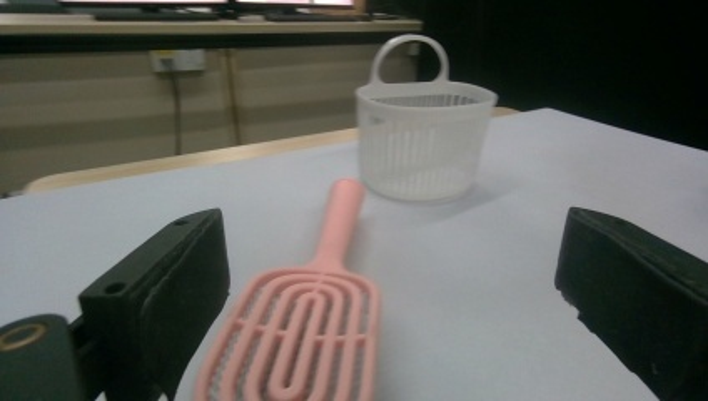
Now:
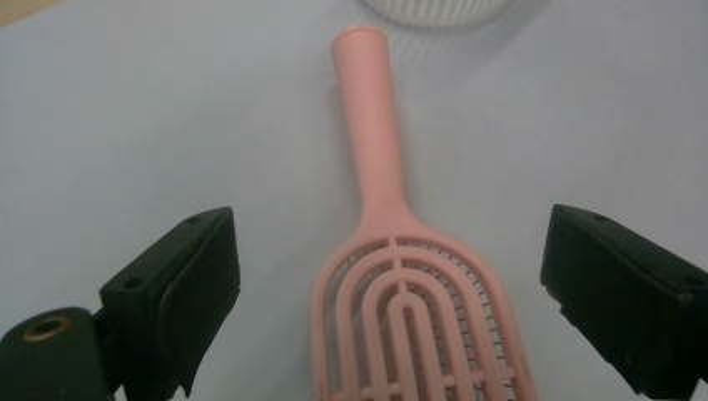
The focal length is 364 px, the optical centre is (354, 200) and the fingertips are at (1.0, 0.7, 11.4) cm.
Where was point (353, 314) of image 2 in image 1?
[274, 294]
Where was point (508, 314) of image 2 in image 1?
[376, 312]
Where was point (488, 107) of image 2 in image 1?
[433, 242]
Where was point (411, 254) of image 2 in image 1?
[331, 280]
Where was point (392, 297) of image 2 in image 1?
[305, 293]
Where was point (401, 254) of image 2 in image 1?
[324, 279]
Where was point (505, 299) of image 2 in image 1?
[378, 303]
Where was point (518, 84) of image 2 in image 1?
[459, 233]
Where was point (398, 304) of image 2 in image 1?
[307, 296]
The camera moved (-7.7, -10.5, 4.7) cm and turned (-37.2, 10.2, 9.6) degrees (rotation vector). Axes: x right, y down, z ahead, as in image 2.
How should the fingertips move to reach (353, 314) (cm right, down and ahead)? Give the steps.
Match in image 1: (274, 294)
Lens distortion: small
Corrected for the turn = (274, 294) rotated by (37.2, -10.2, -9.6) degrees = (193, 67)
Disparity in y = 67 − 314 = -247 px
Pixels from centre = 67 − 200 = -133 px
Depth = (focal length × move down − pixels from centre × move ahead) / disparity = (364 × (-10.5) − (-133) × 4.7) / (-247) = (-3822 − (-625.1)) / (-247) = -3196.9 / (-247) = 12.9 cm
Right of the camera = (x − centre x) × depth / focal length = (353 − 354) × 12.9 / 364 = 0.0 cm
Down from the camera = (y − centre y) × depth / focal length = (314 − 200) × 12.9 / 364 = 4.0 cm
Offset = (right, down, depth) − fingertips = (0.0, 4.0, 12.9) − (1.0, 0.7, 11.4) = (-1.0, 3.3, 1.5) cm
Is that point where the fingertips would close? no
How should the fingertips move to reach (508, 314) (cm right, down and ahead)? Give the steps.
Match in image 1: (376, 312)
Lens distortion: small
Corrected for the turn = (376, 312) rotated by (37.2, -10.2, -9.6) degrees = (307, 68)
Disparity in y = 68 − 314 = -246 px
Pixels from centre = 68 − 200 = -132 px
Depth = (focal length × move down − pixels from centre × move ahead) / disparity = (364 × (-10.5) − (-132) × 4.7) / (-246) = (-3822 − (-620.4)) / (-246) = -3201.6 / (-246) = 13.0 cm
Right of the camera = (x − centre x) × depth / focal length = (508 − 354) × 13.0 / 364 = 5.5 cm
Down from the camera = (y − centre y) × depth / focal length = (314 − 200) × 13.0 / 364 = 4.1 cm
Offset = (right, down, depth) − fingertips = (5.5, 4.1, 13.0) − (1.0, 0.7, 11.4) = (4.5, 3.4, 1.6) cm
Is that point where the fingertips would close? no
